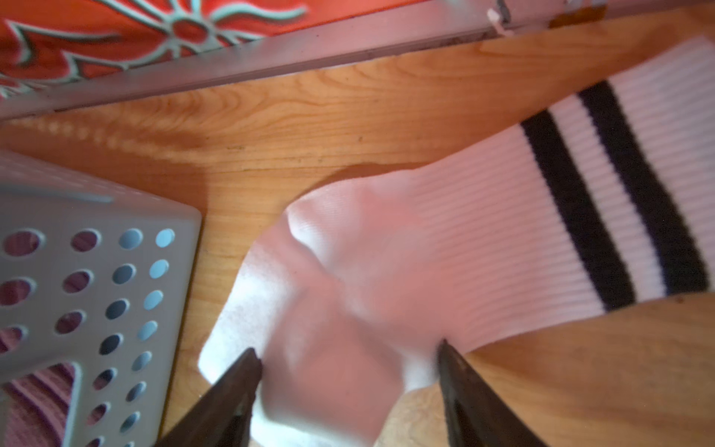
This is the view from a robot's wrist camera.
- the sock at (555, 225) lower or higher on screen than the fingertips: higher
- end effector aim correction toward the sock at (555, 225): right: 7.5 cm; up: 4.4 cm
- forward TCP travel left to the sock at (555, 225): 1.9 cm
